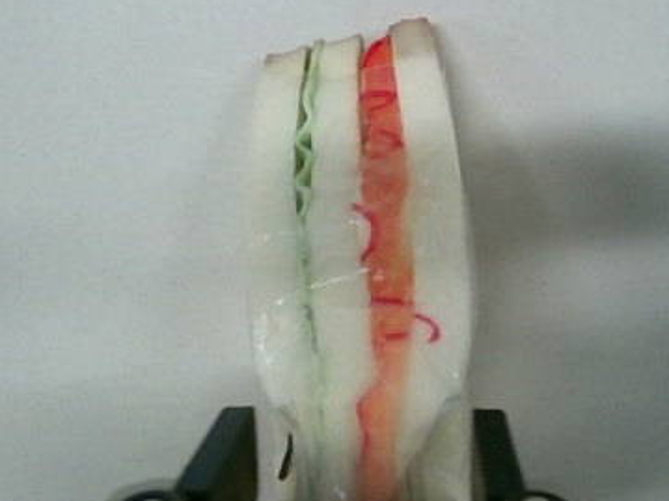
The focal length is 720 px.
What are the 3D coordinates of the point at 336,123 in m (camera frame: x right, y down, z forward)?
(0.001, -0.032, 0.180)

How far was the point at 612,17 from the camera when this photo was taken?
183mm

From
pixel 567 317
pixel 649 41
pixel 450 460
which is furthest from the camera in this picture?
pixel 567 317

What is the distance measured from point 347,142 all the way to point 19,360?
0.448ft

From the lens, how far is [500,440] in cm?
13.9

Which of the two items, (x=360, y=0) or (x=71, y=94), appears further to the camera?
(x=71, y=94)

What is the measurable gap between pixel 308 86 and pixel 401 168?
3.9 cm

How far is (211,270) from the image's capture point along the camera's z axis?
0.223 metres

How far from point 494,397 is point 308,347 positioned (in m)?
0.090

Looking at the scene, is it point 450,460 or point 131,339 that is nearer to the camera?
point 450,460

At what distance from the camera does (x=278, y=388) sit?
14.9 centimetres

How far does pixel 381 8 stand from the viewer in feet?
0.631

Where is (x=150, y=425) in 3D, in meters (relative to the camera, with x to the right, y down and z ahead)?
(-0.058, 0.056, 0.243)

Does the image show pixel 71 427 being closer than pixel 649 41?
No

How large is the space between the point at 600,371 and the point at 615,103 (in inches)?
3.16

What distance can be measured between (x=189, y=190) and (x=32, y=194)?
4.8 centimetres

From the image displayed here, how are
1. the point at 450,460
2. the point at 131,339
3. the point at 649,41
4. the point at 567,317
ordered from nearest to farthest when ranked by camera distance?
the point at 450,460
the point at 649,41
the point at 567,317
the point at 131,339

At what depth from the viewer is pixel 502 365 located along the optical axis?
216 millimetres

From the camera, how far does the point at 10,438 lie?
252 millimetres

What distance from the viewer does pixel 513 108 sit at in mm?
194

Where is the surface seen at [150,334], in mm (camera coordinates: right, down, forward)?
(-56, 26, 233)

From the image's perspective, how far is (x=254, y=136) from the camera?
0.186 meters
